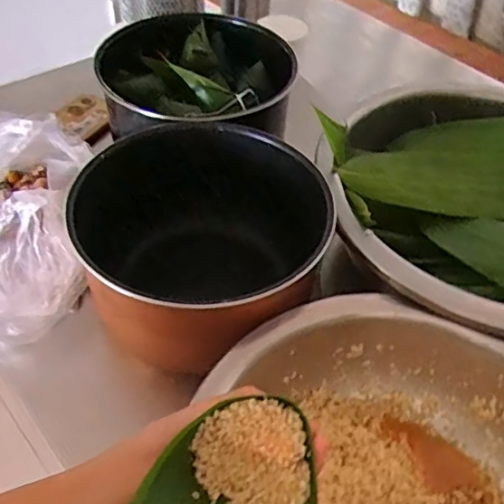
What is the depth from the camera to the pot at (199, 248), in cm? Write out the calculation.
Opposite edges: (66, 228), (334, 228)
Actual size across the line of sight ≈ 26.6 cm
Size in pixels = 334 - 66 = 268 px
Focal length ≈ 570 px
Distance from the camera = focal length × actual size / size in pixels = 570 × 26.6 / 268 = 56.6 cm
